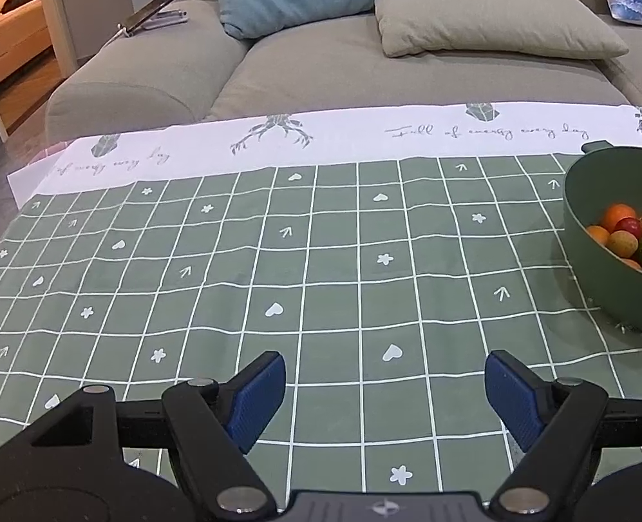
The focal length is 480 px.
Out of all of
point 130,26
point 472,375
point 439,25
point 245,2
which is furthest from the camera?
point 245,2

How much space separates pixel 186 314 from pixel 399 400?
0.198m

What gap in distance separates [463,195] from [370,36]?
0.547m

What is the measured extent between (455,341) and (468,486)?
11.6 centimetres

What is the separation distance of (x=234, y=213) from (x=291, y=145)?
0.145m

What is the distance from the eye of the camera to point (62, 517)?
55 mm

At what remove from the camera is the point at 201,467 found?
0.229 feet

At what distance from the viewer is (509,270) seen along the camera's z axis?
1.293 ft

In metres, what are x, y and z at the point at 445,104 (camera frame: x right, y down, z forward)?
(0.178, -0.228, 0.656)

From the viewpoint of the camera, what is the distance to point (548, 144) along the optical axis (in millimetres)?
543

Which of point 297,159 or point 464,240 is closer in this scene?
point 464,240

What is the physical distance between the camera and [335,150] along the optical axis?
584mm

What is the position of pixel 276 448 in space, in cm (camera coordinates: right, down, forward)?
(-3.2, 12.5, 30.4)

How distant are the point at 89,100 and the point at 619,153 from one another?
0.795 m

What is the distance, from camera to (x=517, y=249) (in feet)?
1.352

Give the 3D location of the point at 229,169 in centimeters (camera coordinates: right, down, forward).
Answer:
(-11.5, -11.1, 58.1)

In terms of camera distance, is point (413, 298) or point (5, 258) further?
point (5, 258)

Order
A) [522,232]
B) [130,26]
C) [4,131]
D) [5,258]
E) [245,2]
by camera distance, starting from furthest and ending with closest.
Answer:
1. [4,131]
2. [245,2]
3. [130,26]
4. [5,258]
5. [522,232]

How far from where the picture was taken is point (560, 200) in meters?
0.455

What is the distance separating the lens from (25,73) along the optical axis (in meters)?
2.947

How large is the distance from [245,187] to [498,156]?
0.982ft

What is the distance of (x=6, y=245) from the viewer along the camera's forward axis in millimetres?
533

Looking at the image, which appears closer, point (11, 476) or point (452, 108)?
point (11, 476)
